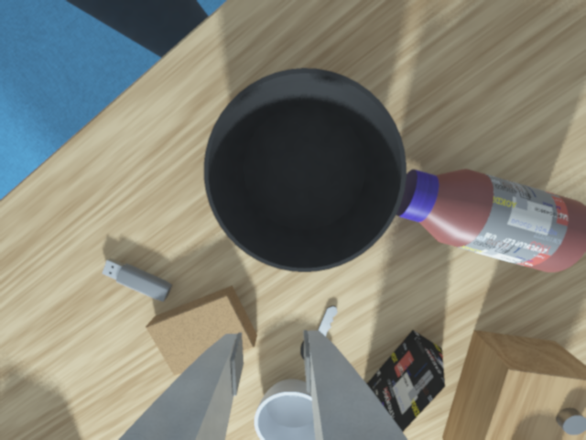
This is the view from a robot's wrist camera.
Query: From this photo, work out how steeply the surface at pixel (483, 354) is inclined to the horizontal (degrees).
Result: 90
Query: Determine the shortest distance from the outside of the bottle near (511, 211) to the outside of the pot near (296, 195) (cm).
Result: 1.0
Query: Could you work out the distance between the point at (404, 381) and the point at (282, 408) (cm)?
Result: 10.4
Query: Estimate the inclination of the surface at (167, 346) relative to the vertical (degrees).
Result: 90
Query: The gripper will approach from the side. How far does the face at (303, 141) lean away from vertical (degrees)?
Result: 90
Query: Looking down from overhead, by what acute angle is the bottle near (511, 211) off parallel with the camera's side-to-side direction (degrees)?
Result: 15
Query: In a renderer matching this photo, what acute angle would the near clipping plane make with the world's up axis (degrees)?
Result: 76
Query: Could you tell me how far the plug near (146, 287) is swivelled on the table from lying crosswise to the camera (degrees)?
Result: 25
